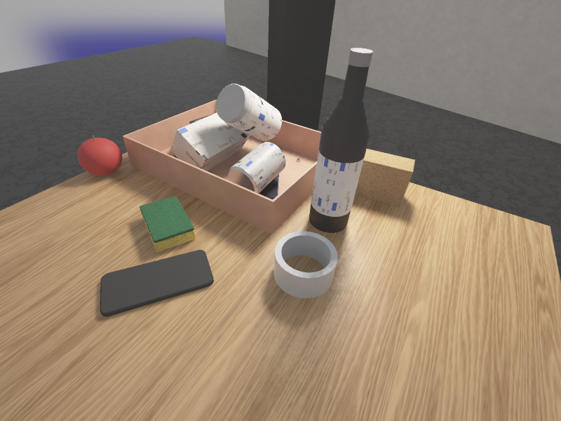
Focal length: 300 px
(1) Report the point-to-point distance between pixel <118, 274> and the can seen at <258, 167>.
a: 60.1 cm b: 29.9 cm
Solution: b
(2) how far is it the box seen at <384, 177> to the bottle seen at <341, 150>
a: 174.2 cm b: 40.6 cm c: 19.6 cm d: 84.1 cm
Solution: c
(3) What's the depth of the can seen at <258, 167> in this frame?
a: 84.0 cm b: 58.2 cm
Solution: b
(4) Can you tell how far the phone seen at <153, 282> is from the camera?
a: 12.1 cm b: 45.0 cm c: 23.4 cm d: 86.7 cm
Solution: b
(5) Pixel <535, 241> is how far from the camera?
a: 57.5 cm b: 26.4 cm c: 12.1 cm d: 125.5 cm
Solution: a
(6) Please tell me the depth of the bottle seen at <341, 150> as seen from the camera.
a: 45.8 cm b: 29.4 cm
Solution: a
(7) Give the depth of the box seen at <384, 177> relative to the camera.
a: 170.9 cm b: 102.3 cm c: 61.2 cm
Solution: c
